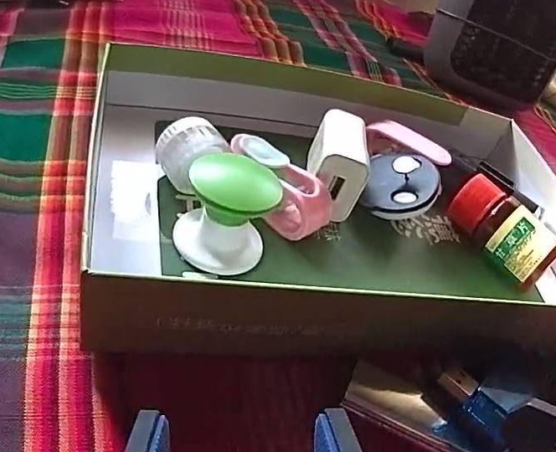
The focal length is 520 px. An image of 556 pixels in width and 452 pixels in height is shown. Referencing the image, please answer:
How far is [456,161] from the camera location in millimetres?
262

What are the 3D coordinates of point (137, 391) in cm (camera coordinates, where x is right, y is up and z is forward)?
(-4.2, -4.9, 14.5)

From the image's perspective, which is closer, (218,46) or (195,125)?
(195,125)

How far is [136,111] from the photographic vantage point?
0.243 m

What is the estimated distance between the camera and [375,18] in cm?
48.7

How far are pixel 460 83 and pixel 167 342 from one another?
0.341m

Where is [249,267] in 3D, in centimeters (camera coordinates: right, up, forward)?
(-1.0, -1.5, 18.7)

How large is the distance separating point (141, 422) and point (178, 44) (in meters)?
0.268

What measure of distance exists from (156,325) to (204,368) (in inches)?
1.05

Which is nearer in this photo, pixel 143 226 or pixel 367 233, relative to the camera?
pixel 143 226

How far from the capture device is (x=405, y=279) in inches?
8.39

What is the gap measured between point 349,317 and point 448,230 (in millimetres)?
116

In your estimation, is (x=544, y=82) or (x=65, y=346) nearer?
(x=65, y=346)

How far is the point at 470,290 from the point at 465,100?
0.227 m

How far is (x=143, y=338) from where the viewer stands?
0.471 ft

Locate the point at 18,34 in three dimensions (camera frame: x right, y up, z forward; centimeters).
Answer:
(-15.6, 12.4, 27.6)

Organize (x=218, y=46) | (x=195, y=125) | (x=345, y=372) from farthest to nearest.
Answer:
(x=218, y=46)
(x=195, y=125)
(x=345, y=372)

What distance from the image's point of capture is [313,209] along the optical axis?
0.200 meters

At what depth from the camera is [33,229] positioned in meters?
0.176

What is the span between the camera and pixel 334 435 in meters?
0.102

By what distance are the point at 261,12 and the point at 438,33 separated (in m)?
0.143

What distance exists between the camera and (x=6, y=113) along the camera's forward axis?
219 mm

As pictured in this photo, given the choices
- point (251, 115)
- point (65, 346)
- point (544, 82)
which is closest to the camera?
point (65, 346)
